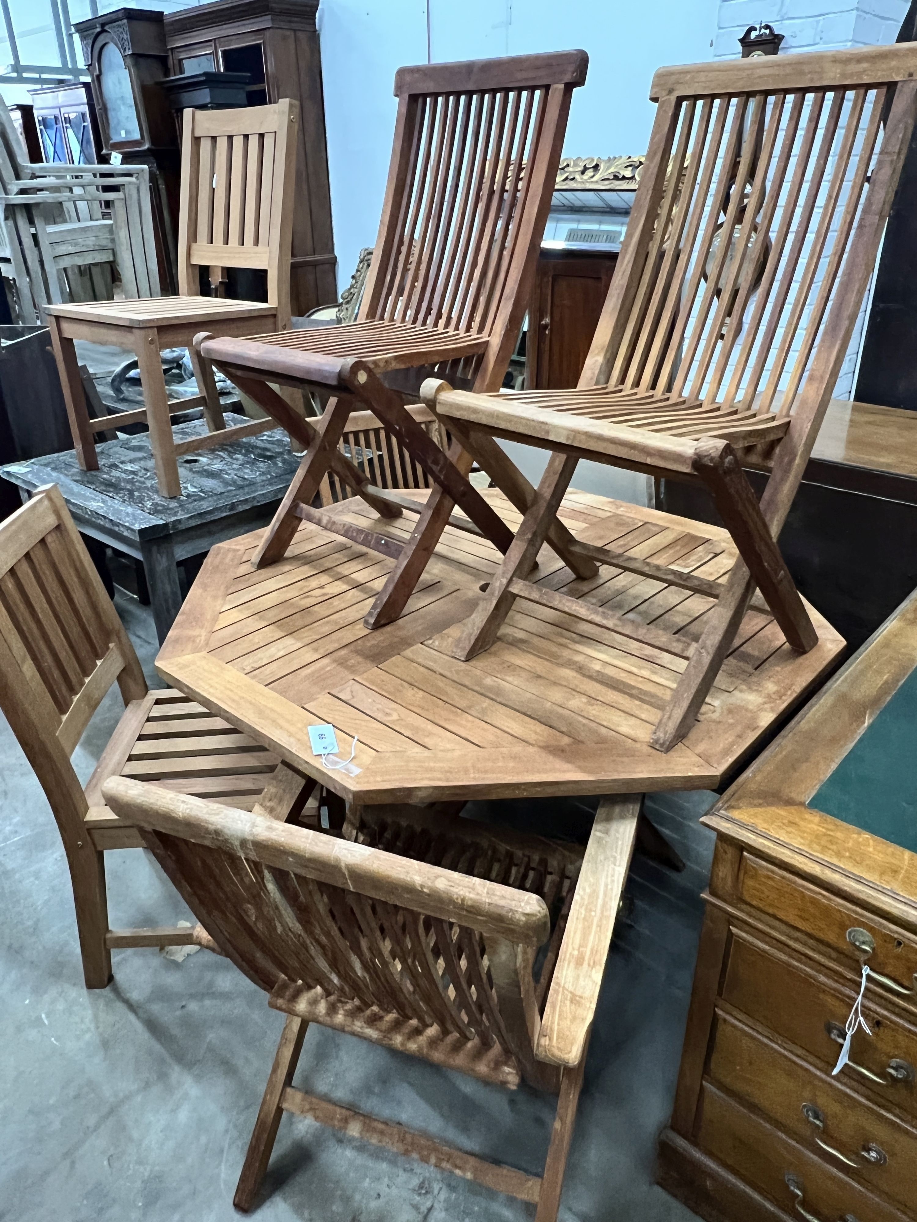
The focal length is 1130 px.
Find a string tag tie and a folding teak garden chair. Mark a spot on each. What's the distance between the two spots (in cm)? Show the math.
String tag tie: pixel (854, 1024), depth ≈ 117.3 cm
Folding teak garden chair: pixel (426, 296), depth ≈ 192.8 cm
Difference across the image ≈ 107.2 cm
Depth difference = 192.8 − 117.3 = 75.5 cm
Straight-line distance = √(difference across the image² + depth difference²) = √(107.2² + 75.5²) = 131.1 cm
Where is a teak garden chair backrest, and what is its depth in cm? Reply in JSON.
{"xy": [354, 920], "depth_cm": 110.7}
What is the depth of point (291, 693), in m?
1.523
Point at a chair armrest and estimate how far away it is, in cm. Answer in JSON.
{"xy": [588, 934], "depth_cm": 121.7}
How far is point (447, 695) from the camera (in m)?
1.515
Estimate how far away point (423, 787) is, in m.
1.334
